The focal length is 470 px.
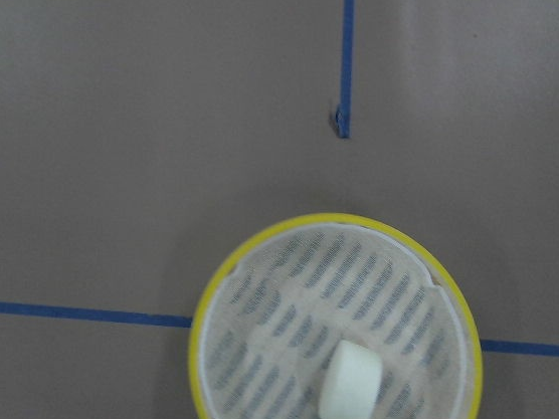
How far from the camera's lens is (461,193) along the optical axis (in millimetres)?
427

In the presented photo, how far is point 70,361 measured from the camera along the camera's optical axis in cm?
41.2

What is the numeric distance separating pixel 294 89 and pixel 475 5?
192mm

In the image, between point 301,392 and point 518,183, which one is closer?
point 301,392

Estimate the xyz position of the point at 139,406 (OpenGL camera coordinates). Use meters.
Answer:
(-0.123, -0.173, -0.405)

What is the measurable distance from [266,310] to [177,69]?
24.3 cm

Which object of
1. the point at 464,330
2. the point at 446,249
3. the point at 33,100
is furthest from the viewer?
the point at 33,100

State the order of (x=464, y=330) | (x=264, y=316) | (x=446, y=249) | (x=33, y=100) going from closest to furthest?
(x=464, y=330), (x=264, y=316), (x=446, y=249), (x=33, y=100)

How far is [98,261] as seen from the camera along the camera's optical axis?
1.392 ft

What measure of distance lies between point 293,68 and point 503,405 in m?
0.354

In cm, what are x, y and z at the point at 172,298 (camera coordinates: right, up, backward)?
(-9.7, -8.1, -41.8)

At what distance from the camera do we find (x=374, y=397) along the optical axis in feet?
1.160

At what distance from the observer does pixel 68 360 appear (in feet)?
1.351

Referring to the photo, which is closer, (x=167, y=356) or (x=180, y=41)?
(x=167, y=356)

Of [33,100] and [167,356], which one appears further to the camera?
[33,100]

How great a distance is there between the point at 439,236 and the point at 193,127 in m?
0.248

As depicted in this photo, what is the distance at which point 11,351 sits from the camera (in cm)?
41.4

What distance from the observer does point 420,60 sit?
0.446 metres

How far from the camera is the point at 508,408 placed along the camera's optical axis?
0.397 meters

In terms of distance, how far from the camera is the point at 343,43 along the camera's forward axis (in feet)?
1.475

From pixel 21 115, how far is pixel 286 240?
284mm

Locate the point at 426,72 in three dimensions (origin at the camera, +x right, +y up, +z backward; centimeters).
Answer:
(13.8, 12.9, -44.4)

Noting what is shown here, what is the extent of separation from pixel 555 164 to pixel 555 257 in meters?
0.085
